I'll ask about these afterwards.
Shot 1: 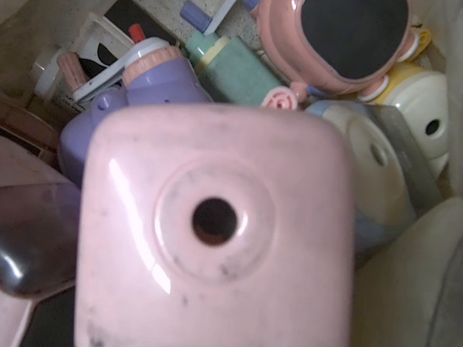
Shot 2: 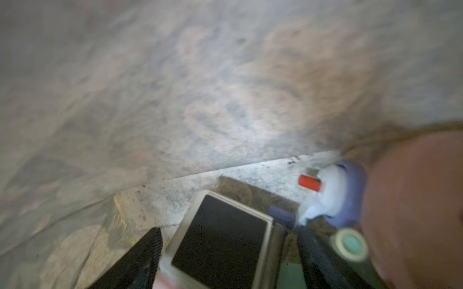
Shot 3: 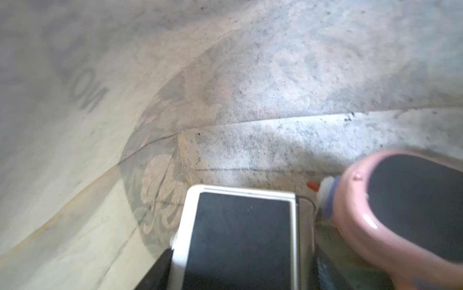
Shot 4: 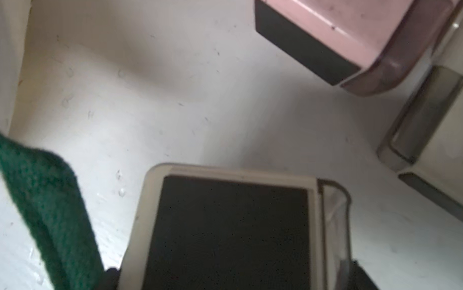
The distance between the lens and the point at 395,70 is 11.0 cm.
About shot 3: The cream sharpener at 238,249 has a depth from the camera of 8.0 cm.
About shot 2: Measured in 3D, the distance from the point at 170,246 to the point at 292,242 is 8.4 cm.
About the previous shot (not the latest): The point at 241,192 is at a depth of 8.8 cm.
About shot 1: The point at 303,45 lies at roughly 18.4 cm from the camera.
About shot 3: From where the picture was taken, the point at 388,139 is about 14.6 cm away.
